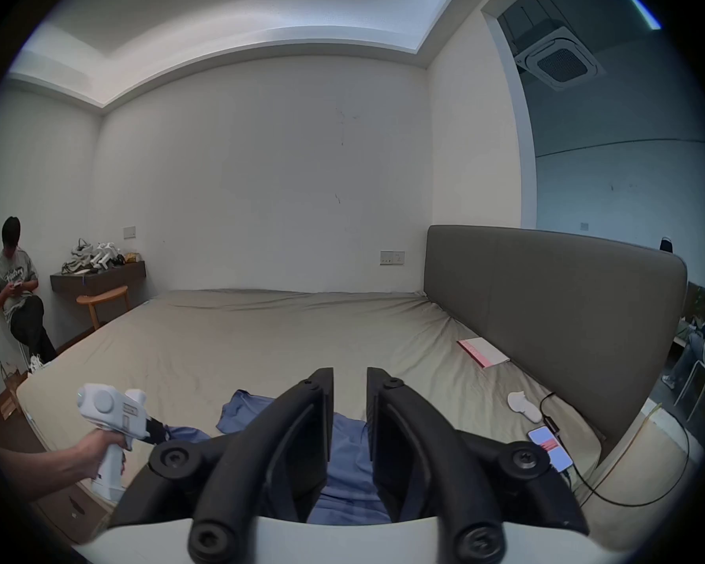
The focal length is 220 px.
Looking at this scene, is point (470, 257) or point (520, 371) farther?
point (470, 257)

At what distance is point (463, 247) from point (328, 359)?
0.852 metres

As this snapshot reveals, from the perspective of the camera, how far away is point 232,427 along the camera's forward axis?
42.0cm

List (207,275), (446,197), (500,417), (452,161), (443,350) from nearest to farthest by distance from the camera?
(500,417)
(443,350)
(452,161)
(446,197)
(207,275)

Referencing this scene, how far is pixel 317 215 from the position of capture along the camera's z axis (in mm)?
1416

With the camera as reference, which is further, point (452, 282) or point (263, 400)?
point (452, 282)

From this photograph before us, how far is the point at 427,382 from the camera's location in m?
0.648

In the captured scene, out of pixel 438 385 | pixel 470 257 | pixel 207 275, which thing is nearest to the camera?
pixel 438 385

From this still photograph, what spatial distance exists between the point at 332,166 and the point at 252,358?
1231 mm

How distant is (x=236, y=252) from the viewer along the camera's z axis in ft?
4.599

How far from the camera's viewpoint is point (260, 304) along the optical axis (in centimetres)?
124.1

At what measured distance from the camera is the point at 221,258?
139.6cm

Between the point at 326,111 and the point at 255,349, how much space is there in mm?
1514

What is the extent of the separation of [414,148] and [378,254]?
32.16 inches

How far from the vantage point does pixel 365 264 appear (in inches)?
60.34

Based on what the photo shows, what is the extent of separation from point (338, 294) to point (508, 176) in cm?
121.5

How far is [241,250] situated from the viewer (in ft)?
4.606

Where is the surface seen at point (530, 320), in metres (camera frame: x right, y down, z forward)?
(0.628, 0.140, 0.624)

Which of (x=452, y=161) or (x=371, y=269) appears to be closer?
(x=452, y=161)

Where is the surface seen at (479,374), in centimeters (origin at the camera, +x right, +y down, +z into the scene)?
(44.0, 32.3, 65.7)

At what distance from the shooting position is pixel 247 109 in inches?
45.54

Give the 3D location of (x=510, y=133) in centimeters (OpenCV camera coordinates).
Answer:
(68.8, -63.3, 66.6)

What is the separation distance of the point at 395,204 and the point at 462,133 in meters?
0.653
